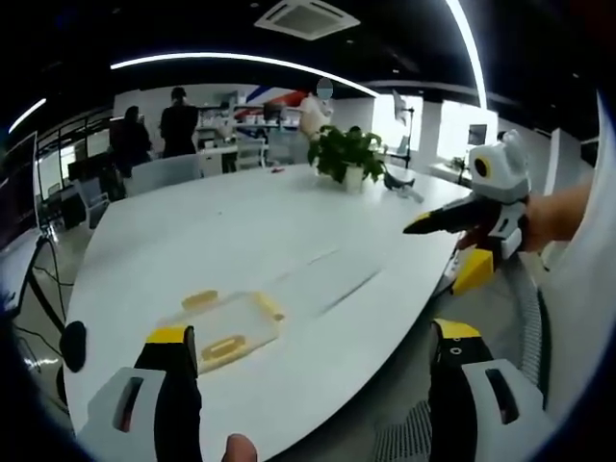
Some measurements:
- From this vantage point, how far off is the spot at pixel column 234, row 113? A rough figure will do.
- Roughly 420 cm from the viewpoint.
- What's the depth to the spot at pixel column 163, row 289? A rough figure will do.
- It's 30 cm away.
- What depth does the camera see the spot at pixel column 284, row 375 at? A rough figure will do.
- Close to 20 cm.
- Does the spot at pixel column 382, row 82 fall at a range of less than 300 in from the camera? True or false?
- true
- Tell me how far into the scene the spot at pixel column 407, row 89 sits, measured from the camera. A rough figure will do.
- Roughly 419 cm.
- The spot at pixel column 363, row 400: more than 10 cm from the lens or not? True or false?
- true
